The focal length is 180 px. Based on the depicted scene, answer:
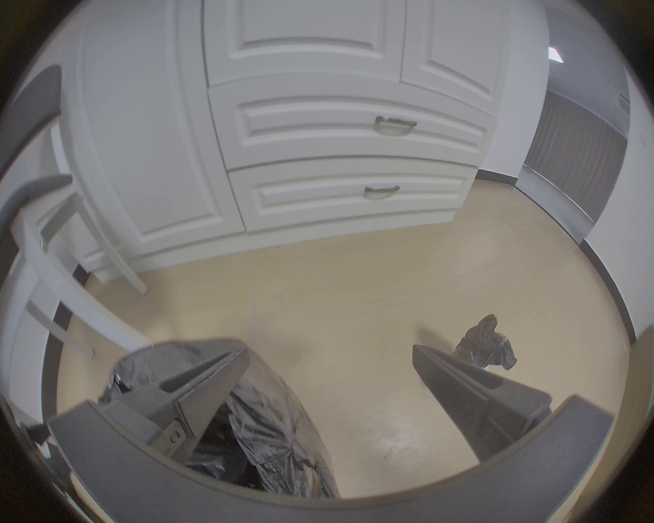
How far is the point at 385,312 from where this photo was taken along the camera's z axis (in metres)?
0.407

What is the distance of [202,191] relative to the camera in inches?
14.12

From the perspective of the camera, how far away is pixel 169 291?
1.411 ft

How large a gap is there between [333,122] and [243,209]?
305mm

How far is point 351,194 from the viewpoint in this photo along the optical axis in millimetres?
473

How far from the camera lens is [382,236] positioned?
593 mm

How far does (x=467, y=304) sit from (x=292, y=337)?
0.476 m

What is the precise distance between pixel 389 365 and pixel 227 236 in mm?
539

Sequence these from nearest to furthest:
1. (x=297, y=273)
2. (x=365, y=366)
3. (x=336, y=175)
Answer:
(x=365, y=366)
(x=336, y=175)
(x=297, y=273)

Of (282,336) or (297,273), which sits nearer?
(282,336)

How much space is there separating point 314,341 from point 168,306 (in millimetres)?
439

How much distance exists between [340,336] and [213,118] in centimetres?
53.1

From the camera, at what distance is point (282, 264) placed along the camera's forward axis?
508mm

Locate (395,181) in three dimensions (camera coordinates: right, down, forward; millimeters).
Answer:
(199, -233, 463)

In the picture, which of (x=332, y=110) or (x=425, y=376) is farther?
(x=332, y=110)

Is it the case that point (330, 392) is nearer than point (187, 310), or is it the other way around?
point (330, 392)

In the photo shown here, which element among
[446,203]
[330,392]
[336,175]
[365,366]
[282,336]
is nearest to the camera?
[330,392]

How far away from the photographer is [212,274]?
1.570 ft

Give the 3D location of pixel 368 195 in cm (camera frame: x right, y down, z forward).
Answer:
(12.0, -19.2, 48.5)

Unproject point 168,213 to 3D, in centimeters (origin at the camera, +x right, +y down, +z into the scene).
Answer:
(-42.4, -13.0, 36.4)

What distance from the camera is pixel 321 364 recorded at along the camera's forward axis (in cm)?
32.9

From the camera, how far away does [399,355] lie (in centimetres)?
33.8

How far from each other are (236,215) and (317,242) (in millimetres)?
258
